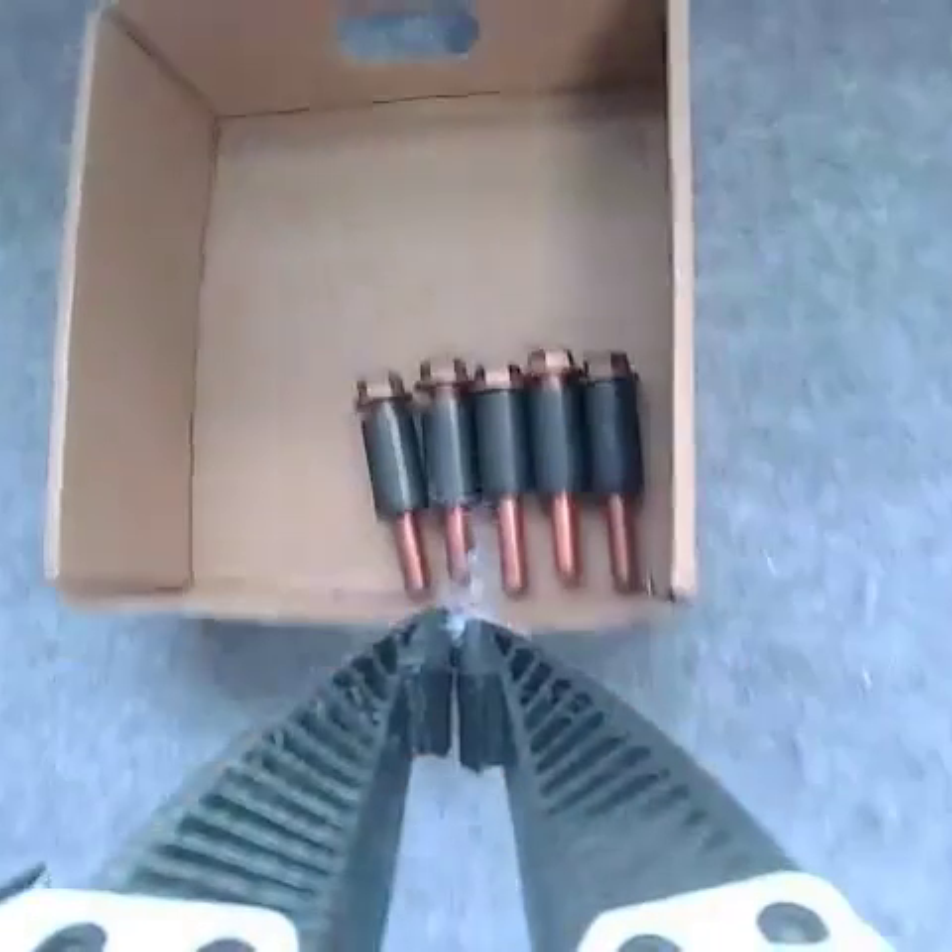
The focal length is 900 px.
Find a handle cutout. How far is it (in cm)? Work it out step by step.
Location: (405, 30)
Endpoints: (336, 31), (476, 31)
Size in pixels = 476 - 336 = 140 px
Real size: about 4.7 cm
Distance = focal length * real size / size in pixels = 900 * 4.7 / 140 = 30.2 cm
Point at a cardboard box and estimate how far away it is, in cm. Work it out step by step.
Location: (127, 356)
Endpoints: (62, 314), (691, 314)
Size in pixels = 691 - 62 = 629 px
Real size: about 18.3 cm
Distance = focal length * real size / size in pixels = 900 * 18.3 / 629 = 26.2 cm
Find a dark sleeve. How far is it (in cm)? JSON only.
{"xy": [556, 439], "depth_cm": 29.2}
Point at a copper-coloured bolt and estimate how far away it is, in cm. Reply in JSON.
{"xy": [566, 538], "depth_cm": 29.6}
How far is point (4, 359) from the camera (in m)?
0.360
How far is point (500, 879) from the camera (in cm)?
29.4
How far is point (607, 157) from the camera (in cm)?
31.9
